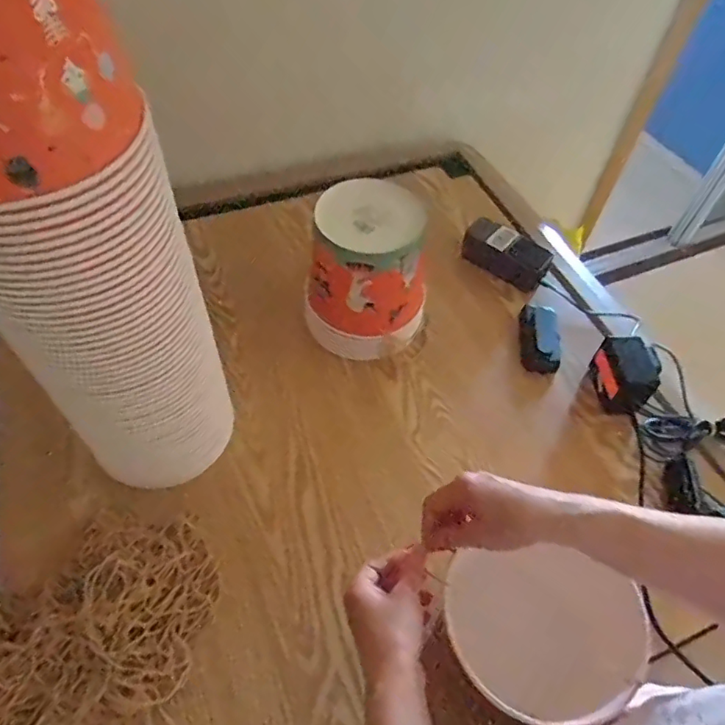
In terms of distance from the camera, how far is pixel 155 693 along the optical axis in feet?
1.638

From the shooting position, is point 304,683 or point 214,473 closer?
point 304,683

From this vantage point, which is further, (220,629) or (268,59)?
(268,59)

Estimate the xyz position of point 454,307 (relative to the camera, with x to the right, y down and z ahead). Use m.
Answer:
(0.133, -0.079, 0.799)

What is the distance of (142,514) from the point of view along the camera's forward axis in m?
0.604

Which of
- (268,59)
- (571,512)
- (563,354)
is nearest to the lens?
(571,512)

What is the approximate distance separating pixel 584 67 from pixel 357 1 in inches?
20.02

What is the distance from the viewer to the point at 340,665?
21.47 inches

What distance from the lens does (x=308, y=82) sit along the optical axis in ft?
3.836

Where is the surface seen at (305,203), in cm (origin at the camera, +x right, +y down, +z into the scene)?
(-9.5, -26.6, 92.8)

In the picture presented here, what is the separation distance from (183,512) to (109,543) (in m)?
0.077

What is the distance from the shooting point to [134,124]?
0.359 meters

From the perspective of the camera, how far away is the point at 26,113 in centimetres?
29.2

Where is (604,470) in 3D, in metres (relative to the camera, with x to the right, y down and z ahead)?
(0.294, 0.132, 0.675)

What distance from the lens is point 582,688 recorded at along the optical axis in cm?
54.9

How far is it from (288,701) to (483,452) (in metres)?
0.343

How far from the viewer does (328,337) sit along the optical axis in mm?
769

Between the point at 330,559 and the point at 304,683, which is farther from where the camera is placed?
the point at 330,559

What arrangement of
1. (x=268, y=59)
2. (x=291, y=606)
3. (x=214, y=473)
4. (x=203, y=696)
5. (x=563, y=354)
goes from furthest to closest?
(x=268, y=59) > (x=563, y=354) > (x=214, y=473) > (x=291, y=606) > (x=203, y=696)

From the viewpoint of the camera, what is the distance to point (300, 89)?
3.906ft

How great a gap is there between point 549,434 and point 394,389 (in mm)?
207

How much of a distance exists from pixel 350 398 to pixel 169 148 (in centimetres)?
82.8

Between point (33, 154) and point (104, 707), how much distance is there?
0.462 metres
